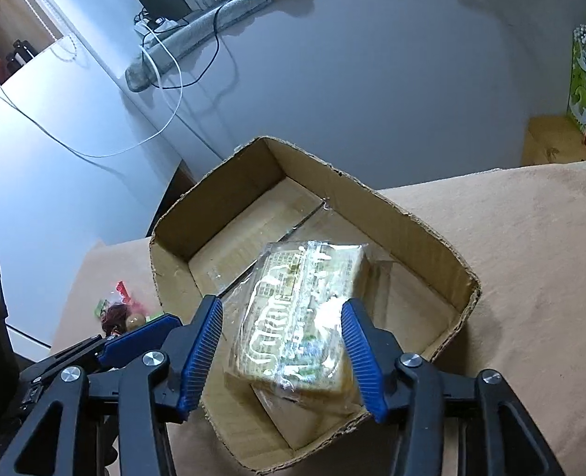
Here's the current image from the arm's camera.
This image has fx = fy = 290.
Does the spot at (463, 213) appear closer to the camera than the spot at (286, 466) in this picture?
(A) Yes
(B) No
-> B
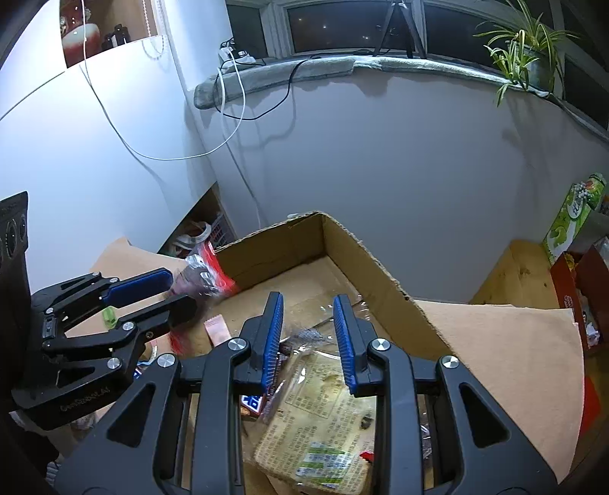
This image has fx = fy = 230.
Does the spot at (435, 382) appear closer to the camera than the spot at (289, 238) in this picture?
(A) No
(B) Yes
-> B
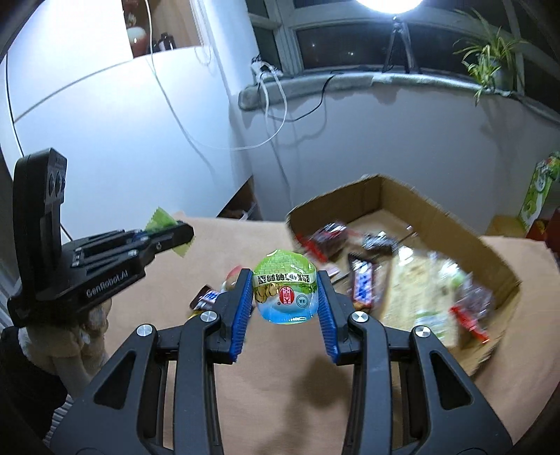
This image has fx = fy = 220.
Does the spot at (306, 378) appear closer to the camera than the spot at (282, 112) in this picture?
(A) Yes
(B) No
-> A
